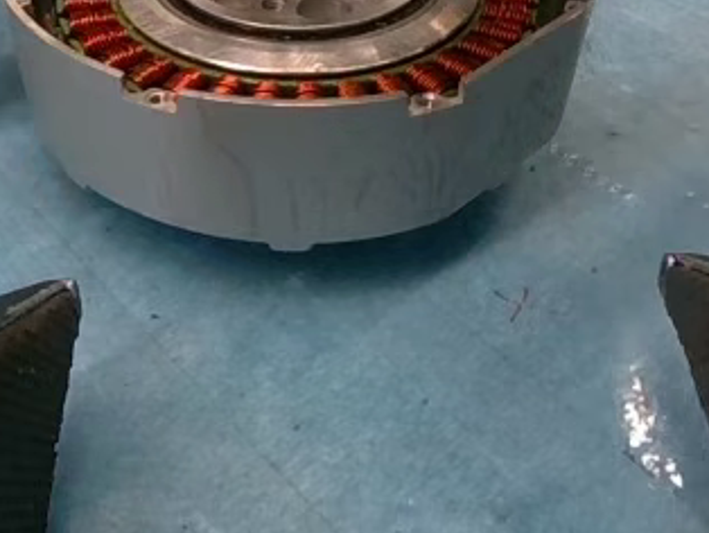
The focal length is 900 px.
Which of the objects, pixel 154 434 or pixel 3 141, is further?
pixel 3 141

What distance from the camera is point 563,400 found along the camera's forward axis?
0.125 m

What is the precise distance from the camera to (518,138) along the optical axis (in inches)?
5.18

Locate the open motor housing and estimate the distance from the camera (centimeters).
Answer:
(294, 59), 12.5 centimeters

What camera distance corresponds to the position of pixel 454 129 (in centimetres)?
11.9

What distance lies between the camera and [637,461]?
0.120 metres

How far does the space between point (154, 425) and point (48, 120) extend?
0.049 metres

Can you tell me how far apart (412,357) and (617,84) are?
0.271 feet

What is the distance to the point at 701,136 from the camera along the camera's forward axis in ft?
0.552

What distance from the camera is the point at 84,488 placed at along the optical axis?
11.0 cm

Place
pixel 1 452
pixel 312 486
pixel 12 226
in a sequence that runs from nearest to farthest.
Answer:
pixel 1 452, pixel 312 486, pixel 12 226

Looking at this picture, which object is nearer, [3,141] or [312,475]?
[312,475]

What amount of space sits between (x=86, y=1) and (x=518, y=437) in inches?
3.59

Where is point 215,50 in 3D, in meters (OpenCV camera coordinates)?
(-0.020, -0.031, 0.126)

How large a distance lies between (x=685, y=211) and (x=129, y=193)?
3.63 inches

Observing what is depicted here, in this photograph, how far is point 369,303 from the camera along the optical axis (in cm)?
13.4

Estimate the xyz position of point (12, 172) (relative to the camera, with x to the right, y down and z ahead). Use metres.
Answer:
(-0.059, -0.016, 0.148)

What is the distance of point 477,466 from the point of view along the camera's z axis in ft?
0.386
